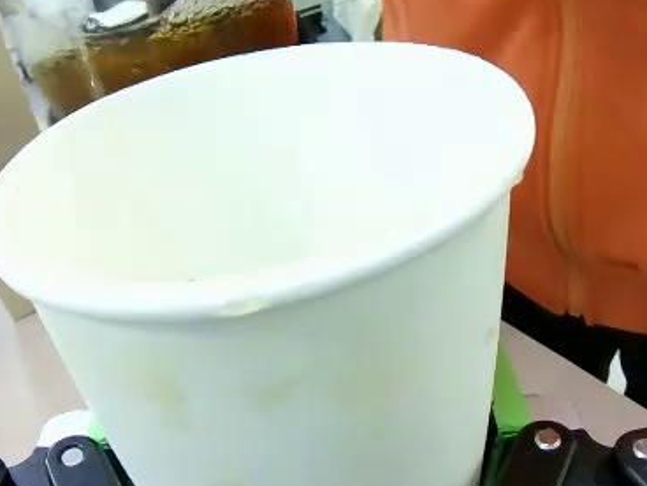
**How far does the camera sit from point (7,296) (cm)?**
around 44.1 cm

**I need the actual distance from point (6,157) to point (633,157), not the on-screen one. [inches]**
around 18.1 in

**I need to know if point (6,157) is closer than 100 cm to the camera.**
yes

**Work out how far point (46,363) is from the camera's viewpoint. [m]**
around 0.390 m

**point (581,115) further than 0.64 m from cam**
no

